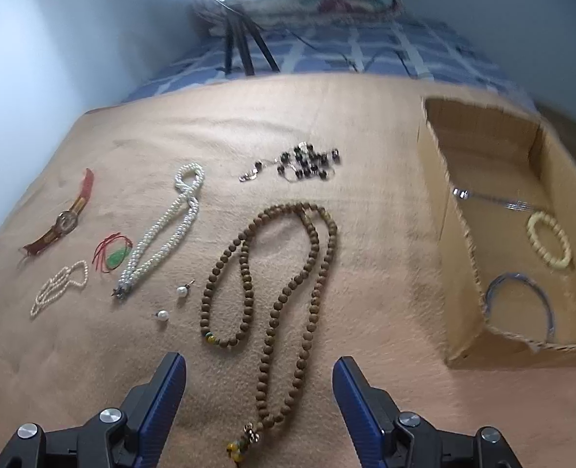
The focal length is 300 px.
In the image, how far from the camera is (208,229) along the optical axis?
27.2cm

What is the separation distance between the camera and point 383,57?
58.1cm

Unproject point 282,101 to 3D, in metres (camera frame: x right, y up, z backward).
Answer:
(-0.004, 0.199, -0.419)

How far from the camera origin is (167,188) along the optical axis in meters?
0.325

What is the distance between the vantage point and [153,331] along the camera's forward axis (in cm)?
20.9

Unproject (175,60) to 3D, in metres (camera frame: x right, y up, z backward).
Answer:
(-0.364, 0.622, -0.860)

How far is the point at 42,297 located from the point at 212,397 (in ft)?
0.808

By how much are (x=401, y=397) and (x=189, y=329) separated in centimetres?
15.9

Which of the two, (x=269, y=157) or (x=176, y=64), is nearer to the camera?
(x=269, y=157)

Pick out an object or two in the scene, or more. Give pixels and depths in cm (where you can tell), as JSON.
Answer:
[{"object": "tan blanket", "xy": [380, 244], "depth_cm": 23.4}, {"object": "black tripod", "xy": [244, 47], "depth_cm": 47.8}, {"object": "blue bangle", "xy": [520, 302]}, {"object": "long brown wooden bead necklace", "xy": [278, 302]}, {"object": "cream bead bracelet", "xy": [550, 240]}, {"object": "cardboard box", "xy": [462, 244], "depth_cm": 15.7}]

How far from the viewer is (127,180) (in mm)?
357

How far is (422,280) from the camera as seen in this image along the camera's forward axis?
20.8 cm

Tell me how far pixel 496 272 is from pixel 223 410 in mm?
230

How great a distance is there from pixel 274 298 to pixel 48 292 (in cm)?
26.2

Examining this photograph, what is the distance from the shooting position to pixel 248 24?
1.555ft

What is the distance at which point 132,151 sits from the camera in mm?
407

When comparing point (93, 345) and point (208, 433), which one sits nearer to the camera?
point (208, 433)

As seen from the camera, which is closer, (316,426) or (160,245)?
(316,426)
